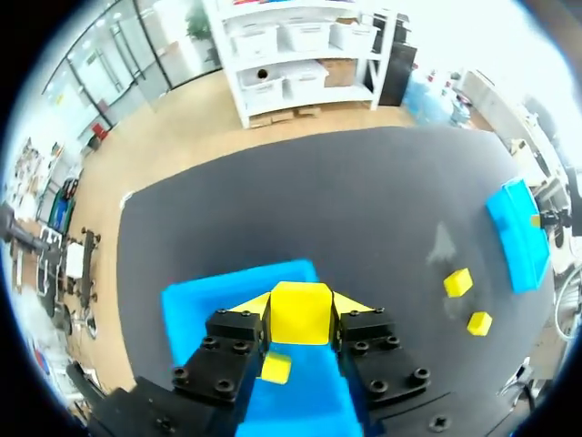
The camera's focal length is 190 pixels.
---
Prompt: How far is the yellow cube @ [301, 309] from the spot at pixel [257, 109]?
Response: 4.8 feet

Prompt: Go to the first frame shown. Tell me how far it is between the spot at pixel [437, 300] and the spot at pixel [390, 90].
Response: 5.6 feet

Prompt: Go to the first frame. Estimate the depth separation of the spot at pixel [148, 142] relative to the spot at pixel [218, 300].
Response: 4.0 feet

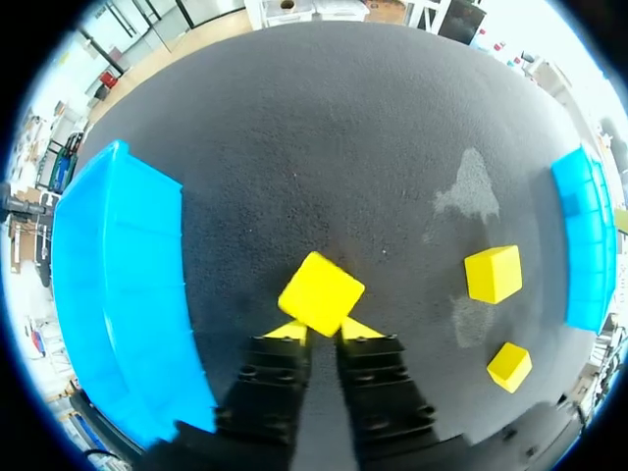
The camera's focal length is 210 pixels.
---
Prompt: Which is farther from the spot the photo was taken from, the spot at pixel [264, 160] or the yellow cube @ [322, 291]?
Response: the spot at pixel [264, 160]

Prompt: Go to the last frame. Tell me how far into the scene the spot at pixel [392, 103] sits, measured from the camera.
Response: 0.4 feet

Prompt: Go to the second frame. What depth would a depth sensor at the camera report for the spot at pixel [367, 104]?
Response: 0.4 feet

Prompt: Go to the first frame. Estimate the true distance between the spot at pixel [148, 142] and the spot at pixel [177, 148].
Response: 2.0 feet

